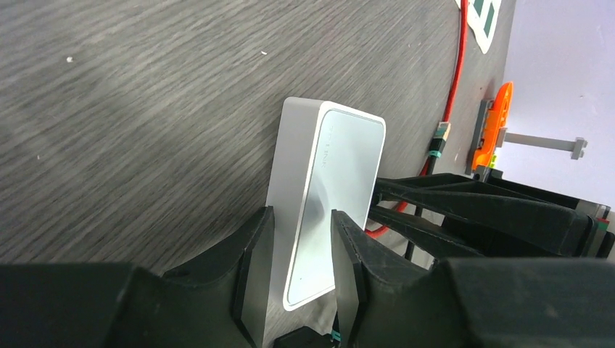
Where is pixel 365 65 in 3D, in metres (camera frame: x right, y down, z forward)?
(0.038, -0.072, 0.206)

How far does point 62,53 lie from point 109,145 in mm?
28

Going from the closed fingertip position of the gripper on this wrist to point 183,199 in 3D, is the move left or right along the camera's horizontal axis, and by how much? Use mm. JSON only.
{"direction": "left", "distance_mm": 46}

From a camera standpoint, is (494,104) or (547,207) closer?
(547,207)

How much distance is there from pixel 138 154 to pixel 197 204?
0.033m

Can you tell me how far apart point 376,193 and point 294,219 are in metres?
0.099

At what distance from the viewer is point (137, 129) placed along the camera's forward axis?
0.104 meters

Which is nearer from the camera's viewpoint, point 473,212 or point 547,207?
point 547,207

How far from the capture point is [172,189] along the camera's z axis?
120 millimetres

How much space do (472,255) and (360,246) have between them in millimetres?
132

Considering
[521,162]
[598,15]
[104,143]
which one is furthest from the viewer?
[521,162]

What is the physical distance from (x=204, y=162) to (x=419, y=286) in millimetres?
106

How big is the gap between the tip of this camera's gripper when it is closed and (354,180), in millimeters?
46

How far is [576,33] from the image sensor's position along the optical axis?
1.806ft

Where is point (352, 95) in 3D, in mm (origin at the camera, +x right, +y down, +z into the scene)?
(29, -51, 203)

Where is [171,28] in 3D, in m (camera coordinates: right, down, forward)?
(-0.046, -0.049, 0.105)

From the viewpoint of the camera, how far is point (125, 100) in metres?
0.099

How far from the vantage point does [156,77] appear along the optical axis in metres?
0.105

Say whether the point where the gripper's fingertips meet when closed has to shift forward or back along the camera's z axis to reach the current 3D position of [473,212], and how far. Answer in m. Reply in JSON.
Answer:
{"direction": "forward", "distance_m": 0.040}

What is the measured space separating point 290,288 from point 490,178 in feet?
0.569

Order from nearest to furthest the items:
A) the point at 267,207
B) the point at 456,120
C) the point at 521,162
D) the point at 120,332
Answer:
the point at 120,332, the point at 267,207, the point at 456,120, the point at 521,162

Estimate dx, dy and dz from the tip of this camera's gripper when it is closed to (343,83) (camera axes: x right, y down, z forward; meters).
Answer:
(0.025, -0.074, 0.042)

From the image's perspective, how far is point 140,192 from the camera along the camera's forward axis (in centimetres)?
11.1

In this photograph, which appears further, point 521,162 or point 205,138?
point 521,162

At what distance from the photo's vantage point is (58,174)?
90 mm

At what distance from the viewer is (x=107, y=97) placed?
0.313ft

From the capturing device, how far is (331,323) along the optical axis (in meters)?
0.261
